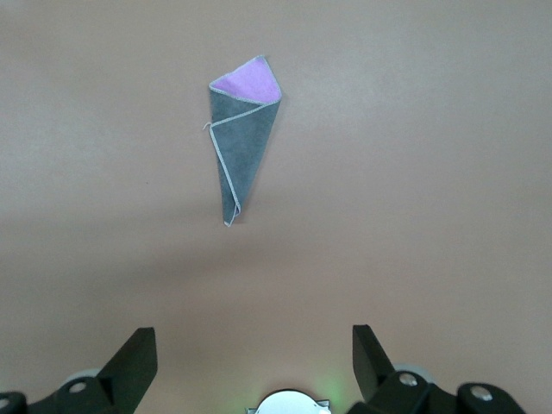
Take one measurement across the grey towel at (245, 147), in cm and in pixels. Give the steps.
True size ≈ 24.6 cm
Edge pixels: (245, 64), (245, 199)
Size in the image = 199 − 64 = 135 px
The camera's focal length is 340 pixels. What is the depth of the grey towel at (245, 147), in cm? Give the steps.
Depth = focal length × true size / size in the image = 340 × 24.6 / 135 = 62.0 cm
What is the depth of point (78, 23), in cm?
58.3
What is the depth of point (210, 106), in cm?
61.2
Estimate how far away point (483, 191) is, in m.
0.638
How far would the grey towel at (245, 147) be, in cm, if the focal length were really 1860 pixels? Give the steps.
Depth = focal length × true size / size in the image = 1860 × 24.6 / 135 = 338.9 cm
